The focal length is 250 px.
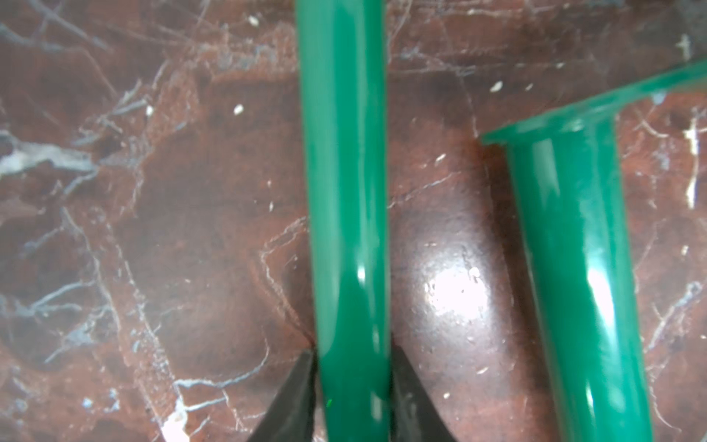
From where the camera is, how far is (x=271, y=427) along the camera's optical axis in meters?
0.061

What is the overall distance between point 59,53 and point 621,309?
0.182 meters

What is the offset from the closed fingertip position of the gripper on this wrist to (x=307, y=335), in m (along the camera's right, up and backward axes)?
(-0.018, 0.008, -0.001)

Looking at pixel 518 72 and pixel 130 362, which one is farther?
pixel 130 362

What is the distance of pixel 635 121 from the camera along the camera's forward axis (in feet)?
0.264

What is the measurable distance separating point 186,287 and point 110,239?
0.105 feet

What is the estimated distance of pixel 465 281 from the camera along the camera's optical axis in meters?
0.091

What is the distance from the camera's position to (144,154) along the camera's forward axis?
3.41 inches

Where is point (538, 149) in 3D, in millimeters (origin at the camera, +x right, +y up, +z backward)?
(46, 16, -61)

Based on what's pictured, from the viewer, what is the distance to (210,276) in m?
0.094

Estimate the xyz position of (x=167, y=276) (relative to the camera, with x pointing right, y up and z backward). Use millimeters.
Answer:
(-70, -20, -94)

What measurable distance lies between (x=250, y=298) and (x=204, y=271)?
0.063 feet

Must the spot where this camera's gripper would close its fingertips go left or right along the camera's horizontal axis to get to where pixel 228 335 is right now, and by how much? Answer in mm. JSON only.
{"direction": "left", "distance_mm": 49}

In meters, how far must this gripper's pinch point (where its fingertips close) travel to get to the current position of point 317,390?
0.019

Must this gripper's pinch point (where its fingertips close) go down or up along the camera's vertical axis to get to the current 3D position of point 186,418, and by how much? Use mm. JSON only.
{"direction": "down", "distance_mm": 28}

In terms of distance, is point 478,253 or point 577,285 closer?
point 577,285

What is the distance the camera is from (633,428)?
0.227 ft

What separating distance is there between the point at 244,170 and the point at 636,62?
131 mm

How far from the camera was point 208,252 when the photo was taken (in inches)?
3.62

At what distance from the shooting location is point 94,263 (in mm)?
94

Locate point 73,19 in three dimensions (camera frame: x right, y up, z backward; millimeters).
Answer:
(-90, 61, -80)

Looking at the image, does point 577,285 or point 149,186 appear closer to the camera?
point 577,285

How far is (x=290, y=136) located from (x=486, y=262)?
81 mm

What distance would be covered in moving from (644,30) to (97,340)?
0.218 meters

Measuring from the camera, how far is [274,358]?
9.9 cm
